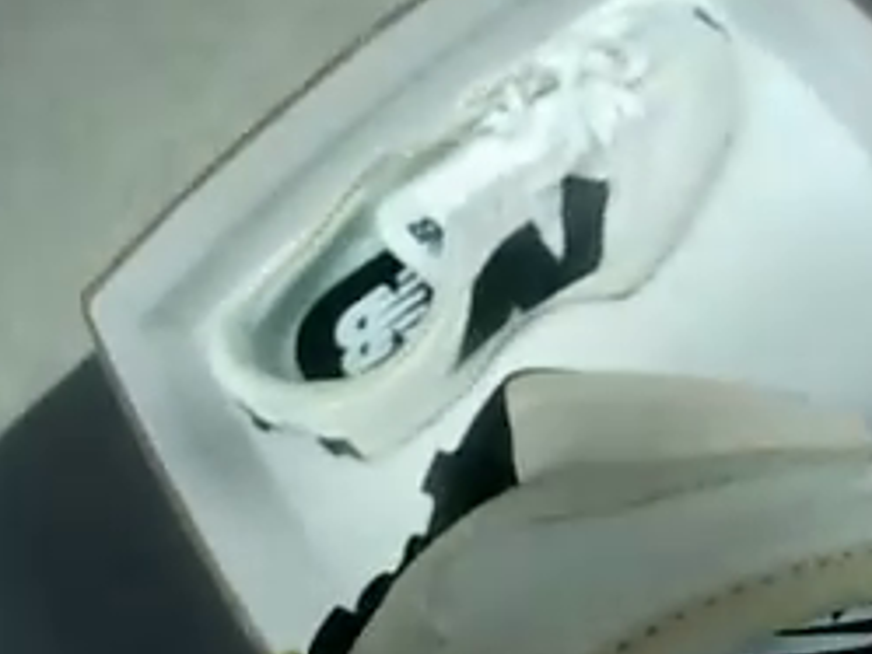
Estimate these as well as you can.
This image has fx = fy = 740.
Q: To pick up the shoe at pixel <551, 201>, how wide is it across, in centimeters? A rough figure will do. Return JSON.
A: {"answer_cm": 9}
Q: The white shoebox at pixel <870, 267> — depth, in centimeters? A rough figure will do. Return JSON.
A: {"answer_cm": 31}
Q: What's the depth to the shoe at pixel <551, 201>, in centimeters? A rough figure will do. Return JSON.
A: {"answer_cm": 30}
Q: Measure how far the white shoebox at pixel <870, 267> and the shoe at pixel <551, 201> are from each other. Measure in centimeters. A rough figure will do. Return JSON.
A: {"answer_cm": 18}
